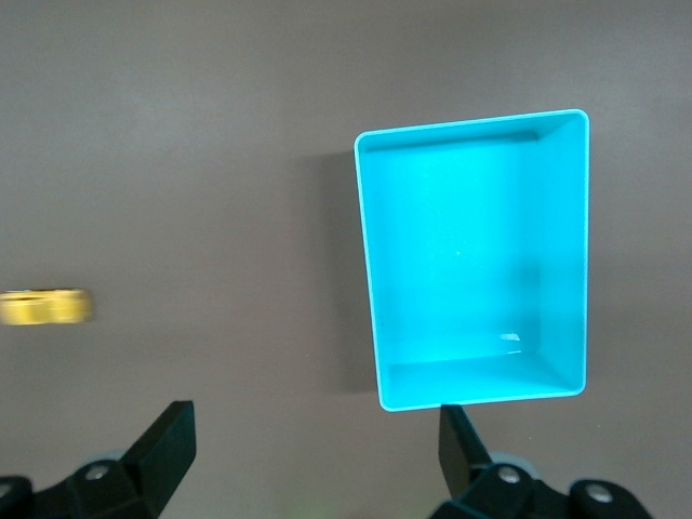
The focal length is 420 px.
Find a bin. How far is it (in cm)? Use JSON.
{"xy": [475, 260], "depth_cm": 55.5}
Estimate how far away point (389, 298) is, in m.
0.57
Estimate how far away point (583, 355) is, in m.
0.46
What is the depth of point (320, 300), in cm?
57.3
